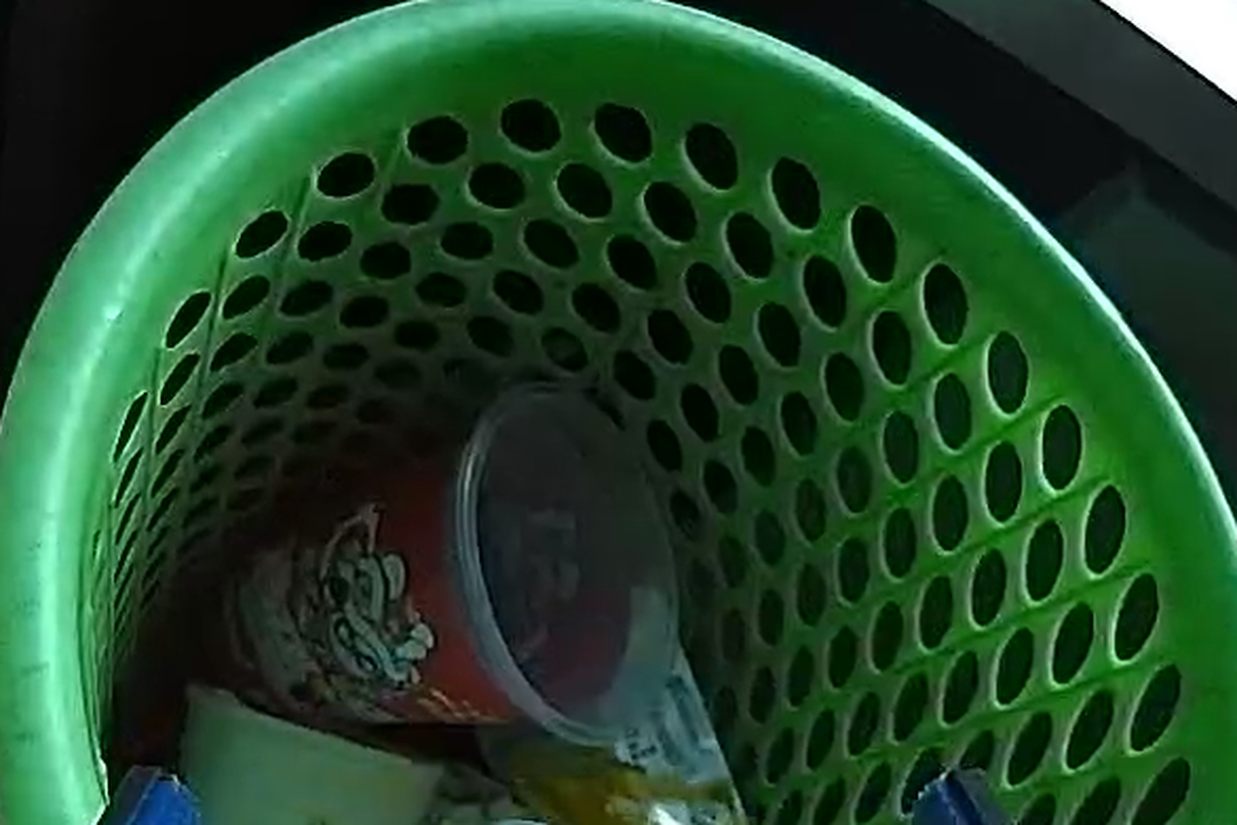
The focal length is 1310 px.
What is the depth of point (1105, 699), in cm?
29.9
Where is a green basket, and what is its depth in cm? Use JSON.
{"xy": [950, 517], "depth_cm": 33.4}
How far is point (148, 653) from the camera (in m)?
0.351
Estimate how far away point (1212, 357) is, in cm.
41.2
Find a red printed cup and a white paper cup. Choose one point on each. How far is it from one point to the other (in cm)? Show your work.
Red printed cup: at (564, 536), depth ~ 34.9 cm
White paper cup: at (307, 813), depth ~ 32.5 cm
Gap in the image plane ~ 9.7 cm
Depth gap = 34.9 - 32.5 = 2.4 cm
Distance = sqrt(gap in the image plane**2 + depth gap**2) = sqrt(9.7**2 + 2.4**2) = 10.0 cm
